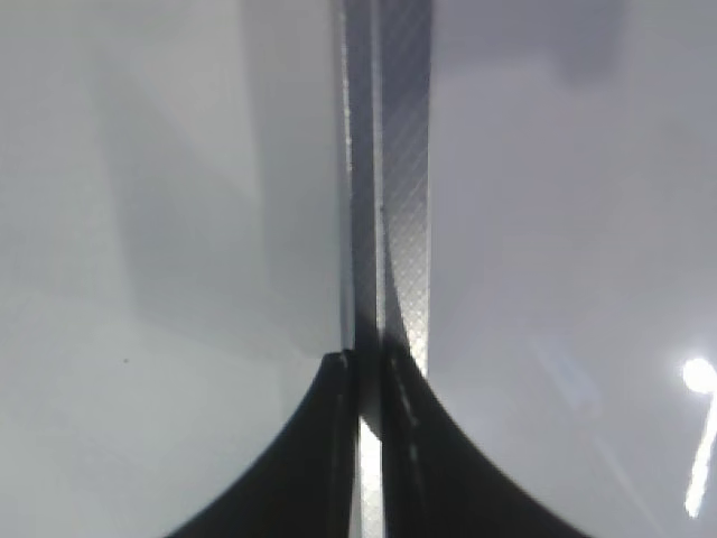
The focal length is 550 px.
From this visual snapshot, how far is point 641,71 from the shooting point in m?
0.110

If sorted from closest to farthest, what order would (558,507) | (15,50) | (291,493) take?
(291,493), (15,50), (558,507)

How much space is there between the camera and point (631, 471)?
0.505 feet

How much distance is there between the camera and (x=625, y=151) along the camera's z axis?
0.382 feet

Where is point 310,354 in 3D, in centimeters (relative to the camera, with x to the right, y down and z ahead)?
(-1.3, 2.5, 13.5)

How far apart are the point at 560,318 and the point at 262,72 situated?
0.090 m

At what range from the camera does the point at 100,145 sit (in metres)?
0.113

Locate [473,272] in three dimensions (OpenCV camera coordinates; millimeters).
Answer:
(26, 5, 130)

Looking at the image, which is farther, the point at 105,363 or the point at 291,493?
the point at 105,363

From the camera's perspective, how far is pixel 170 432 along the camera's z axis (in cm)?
14.3

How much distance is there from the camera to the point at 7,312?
5.07 inches

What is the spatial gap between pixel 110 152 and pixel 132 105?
11 mm

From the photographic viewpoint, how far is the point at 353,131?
0.379 feet

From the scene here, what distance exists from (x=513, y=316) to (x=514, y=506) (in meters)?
0.070

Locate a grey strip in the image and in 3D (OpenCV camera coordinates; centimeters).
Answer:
(392,168), at (0.7, -1.8, 11.9)

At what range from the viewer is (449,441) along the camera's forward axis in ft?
0.274

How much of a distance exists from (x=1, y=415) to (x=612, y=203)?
0.514 feet

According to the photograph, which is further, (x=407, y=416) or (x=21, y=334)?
(x=21, y=334)
